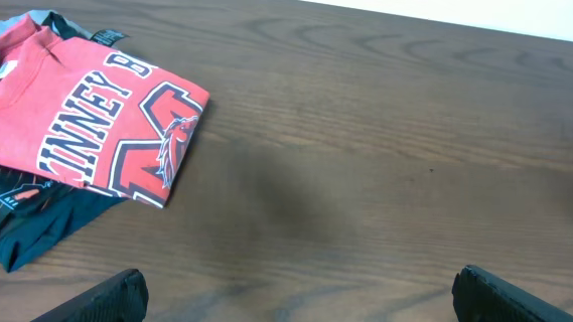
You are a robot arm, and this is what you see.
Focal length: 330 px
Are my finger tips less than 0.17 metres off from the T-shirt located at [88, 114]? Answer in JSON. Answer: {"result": false}
